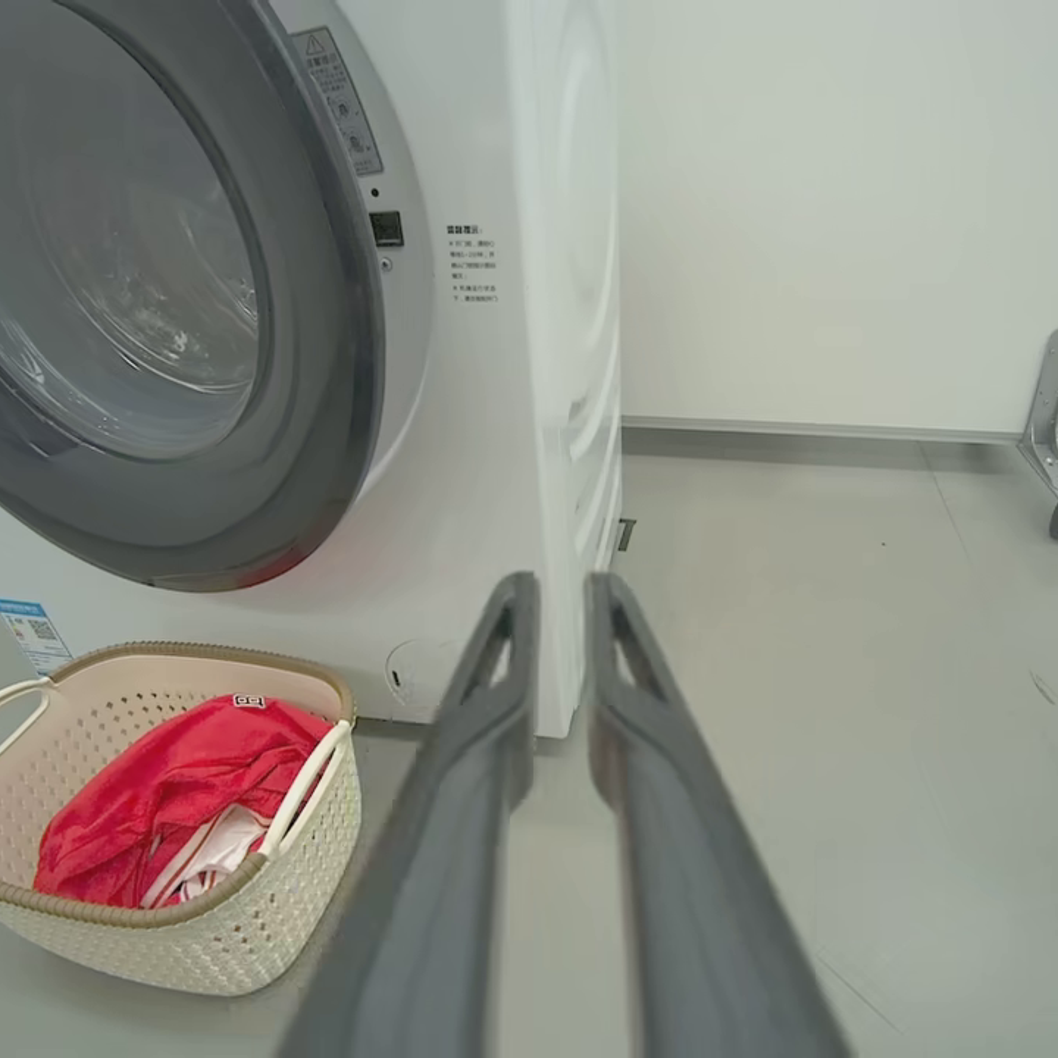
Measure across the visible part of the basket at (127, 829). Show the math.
True span ~ 23.5 cm
Endpoints: (93, 967), (173, 644)
Span in pixels = sqrt((173 - 93)**2 + (967 - 644)**2) = 333 px
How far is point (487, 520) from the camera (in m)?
0.513
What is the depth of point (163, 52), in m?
0.360
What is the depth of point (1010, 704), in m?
0.660
